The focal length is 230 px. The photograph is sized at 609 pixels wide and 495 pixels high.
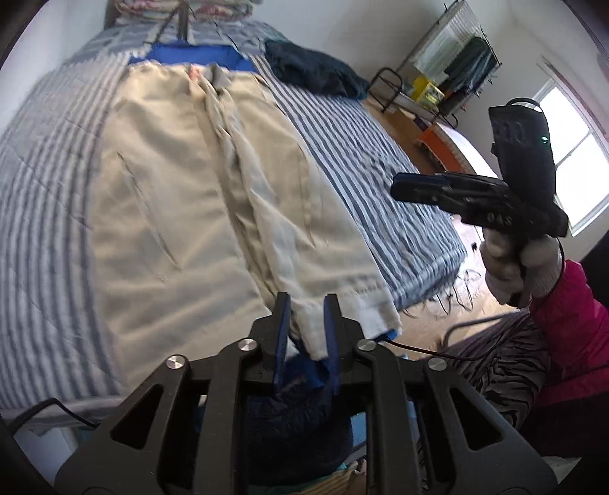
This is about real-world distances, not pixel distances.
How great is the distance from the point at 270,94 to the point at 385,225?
347mm

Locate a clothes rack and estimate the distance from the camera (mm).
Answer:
(452, 72), 1524 mm

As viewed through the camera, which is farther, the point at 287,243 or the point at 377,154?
the point at 377,154

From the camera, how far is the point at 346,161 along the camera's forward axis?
41.6 centimetres

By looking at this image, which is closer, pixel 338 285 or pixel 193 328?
pixel 193 328

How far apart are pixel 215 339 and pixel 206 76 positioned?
0.403m

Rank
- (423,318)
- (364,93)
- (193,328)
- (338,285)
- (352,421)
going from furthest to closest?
(423,318) → (364,93) → (352,421) → (338,285) → (193,328)

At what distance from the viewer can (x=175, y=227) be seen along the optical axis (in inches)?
7.75

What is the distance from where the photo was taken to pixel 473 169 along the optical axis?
52.41 inches

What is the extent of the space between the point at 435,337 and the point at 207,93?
3.538 feet

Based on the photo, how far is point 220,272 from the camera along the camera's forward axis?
0.197 metres

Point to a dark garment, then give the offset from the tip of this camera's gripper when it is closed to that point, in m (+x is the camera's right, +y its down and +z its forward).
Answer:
(315, 72), offset (0.030, -0.489, 0.382)

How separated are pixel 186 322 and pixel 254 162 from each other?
20.6cm

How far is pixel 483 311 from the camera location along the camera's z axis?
1050 millimetres

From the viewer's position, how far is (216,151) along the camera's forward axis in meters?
0.271

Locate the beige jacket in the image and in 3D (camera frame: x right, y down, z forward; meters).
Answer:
(182,213), at (-0.120, -0.028, 0.207)

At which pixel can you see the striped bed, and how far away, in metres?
(380, 182), 0.422 metres

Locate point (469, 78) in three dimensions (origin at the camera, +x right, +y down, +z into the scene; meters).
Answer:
(1.611, -1.594, 1.432)

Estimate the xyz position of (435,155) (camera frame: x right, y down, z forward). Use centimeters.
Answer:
(103.0, -67.6, 154.6)

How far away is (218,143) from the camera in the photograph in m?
0.281

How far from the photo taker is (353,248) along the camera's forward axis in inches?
11.08
